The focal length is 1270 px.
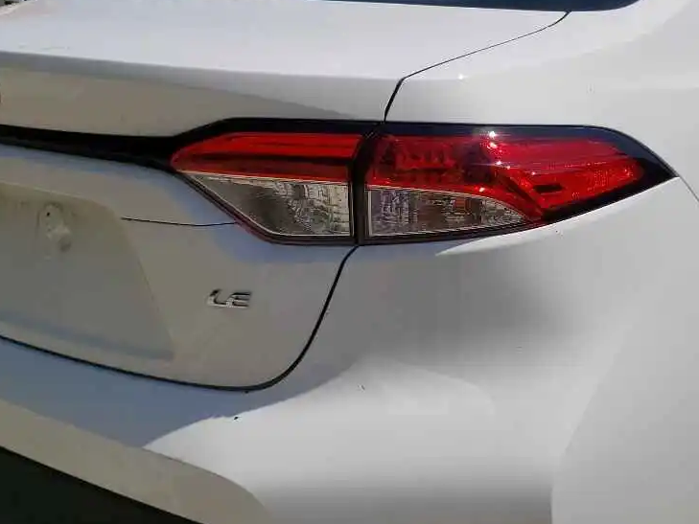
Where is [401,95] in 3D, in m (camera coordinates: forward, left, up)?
(1.75, -0.07, 0.23)

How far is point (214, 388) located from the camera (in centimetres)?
187

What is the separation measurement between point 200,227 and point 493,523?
0.59 meters

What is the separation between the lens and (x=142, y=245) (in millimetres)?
1935

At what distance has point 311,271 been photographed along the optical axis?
5.87 feet

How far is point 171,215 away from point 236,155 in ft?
0.47

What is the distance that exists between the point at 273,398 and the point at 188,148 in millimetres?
378

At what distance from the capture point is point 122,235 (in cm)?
197

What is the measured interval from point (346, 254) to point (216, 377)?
0.90 ft

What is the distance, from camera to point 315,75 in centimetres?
180

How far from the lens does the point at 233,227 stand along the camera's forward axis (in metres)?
1.83

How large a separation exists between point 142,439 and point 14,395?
0.30 m

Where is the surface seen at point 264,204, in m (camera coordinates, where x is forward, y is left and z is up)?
(1.81, 0.12, 0.08)

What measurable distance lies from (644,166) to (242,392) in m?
0.68

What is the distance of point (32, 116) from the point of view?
81.4 inches

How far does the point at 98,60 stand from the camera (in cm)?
198

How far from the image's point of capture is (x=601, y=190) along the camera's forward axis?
5.91 ft

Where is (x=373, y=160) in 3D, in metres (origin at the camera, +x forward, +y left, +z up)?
(1.75, -0.03, 0.14)
